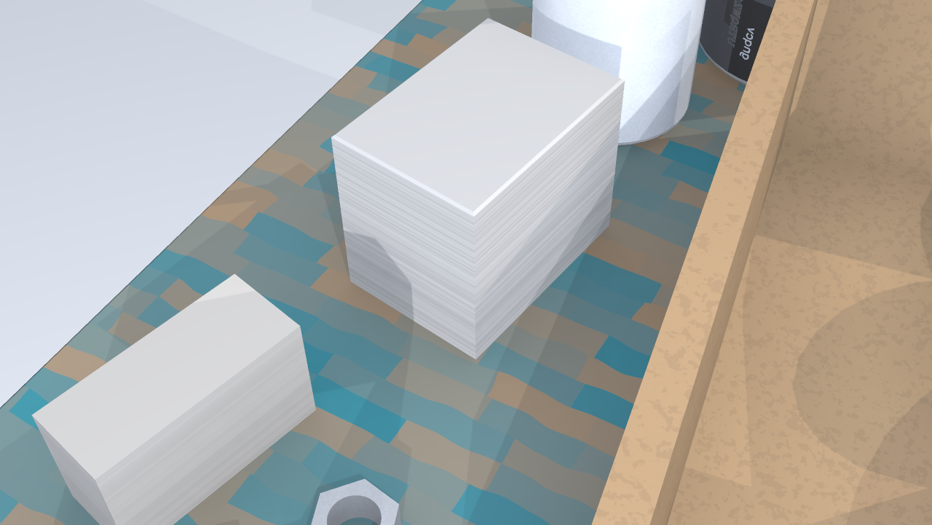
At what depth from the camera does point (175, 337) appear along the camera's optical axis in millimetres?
276

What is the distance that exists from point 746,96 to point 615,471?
110mm

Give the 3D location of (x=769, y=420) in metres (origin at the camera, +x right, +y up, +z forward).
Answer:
(0.078, -0.041, 0.295)

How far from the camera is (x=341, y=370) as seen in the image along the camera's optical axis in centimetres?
31.2

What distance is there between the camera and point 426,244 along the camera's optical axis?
0.294 m

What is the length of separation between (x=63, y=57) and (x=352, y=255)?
1.387 m

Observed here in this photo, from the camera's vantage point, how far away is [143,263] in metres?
1.314

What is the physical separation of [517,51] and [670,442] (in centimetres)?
14.3

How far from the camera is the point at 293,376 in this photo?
287 mm

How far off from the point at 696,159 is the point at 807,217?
42 mm

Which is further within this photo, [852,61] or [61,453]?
[852,61]

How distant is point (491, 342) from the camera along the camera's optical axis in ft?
1.036

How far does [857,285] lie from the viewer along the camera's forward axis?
1.069 ft

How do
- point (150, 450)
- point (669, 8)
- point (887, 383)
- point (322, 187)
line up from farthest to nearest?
1. point (322, 187)
2. point (669, 8)
3. point (887, 383)
4. point (150, 450)

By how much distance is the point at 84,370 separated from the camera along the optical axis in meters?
0.313

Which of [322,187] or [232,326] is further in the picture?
[322,187]

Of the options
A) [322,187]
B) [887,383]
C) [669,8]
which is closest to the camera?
[887,383]

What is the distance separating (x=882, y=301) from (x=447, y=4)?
0.194 m

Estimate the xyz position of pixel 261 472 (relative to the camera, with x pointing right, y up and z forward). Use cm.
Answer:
(-5.2, -5.3, 29.0)

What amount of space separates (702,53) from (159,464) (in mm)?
240

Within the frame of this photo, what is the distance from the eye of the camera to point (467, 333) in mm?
307

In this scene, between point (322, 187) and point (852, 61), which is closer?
point (852, 61)

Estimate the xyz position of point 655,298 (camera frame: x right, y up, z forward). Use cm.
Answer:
(5.4, -1.0, 32.8)
